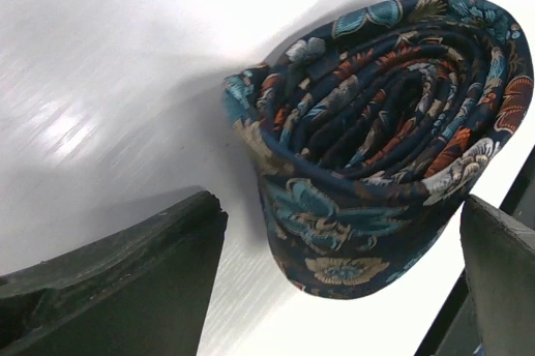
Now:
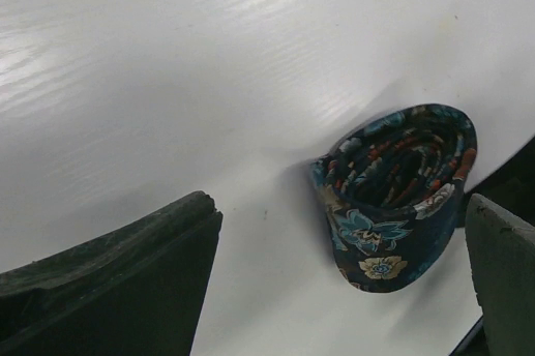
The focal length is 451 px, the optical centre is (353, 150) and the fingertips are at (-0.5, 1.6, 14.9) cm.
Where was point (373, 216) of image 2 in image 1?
[338, 196]
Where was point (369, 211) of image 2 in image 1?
[332, 186]
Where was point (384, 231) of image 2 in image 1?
[358, 222]
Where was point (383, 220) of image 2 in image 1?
[359, 205]
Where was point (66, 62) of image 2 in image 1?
out of view
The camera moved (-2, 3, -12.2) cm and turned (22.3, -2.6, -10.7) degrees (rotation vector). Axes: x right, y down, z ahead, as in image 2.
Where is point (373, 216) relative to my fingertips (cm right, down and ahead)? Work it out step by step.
In image 1: (338, 196)
Lens distortion: small
Corrected for the turn = (338, 196) rotated by (-22.3, 2.6, 10.7) degrees = (331, 388)
Parallax in y = 388 - 216 = 172 px
Pixels from centre = 388 - 150 = 238 px
Depth = (focal length × move down - pixels from centre × move ahead) / parallax = (451 × 3 - 238 × (-12.2)) / 172 = (1353 - (-2903.6)) / 172 = 4256.6 / 172 = 24.7 cm
Right of the camera = (x - centre x) × depth / focal length = (373 - 353) × 24.7 / 451 = 1.1 cm
Down from the camera = (y - centre y) × depth / focal length = (216 - 150) × 24.7 / 451 = 3.6 cm
Offset = (right, down, depth) - fingertips = (1.1, 3.6, 24.7) - (-0.5, 1.6, 14.9) = (1.6, 2.0, 9.8) cm
Is that point where the fingertips would close? no
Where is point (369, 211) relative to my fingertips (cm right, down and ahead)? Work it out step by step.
In image 1: (332, 186)
Lens distortion: small
Corrected for the turn = (332, 186) rotated by (-22.3, 2.6, 10.7) degrees = (327, 374)
Parallax in y = 374 - 211 = 163 px
Pixels from centre = 374 - 150 = 224 px
Depth = (focal length × move down - pixels from centre × move ahead) / parallax = (451 × 3 - 224 × (-12.2)) / 163 = (1353 - (-2732.8)) / 163 = 4085.8 / 163 = 25.1 cm
Right of the camera = (x - centre x) × depth / focal length = (369 - 353) × 25.1 / 451 = 0.9 cm
Down from the camera = (y - centre y) × depth / focal length = (211 - 150) × 25.1 / 451 = 3.4 cm
Offset = (right, down, depth) - fingertips = (0.9, 3.4, 25.1) - (-0.5, 1.6, 14.9) = (1.4, 1.8, 10.2) cm
Is that point where the fingertips would close? no
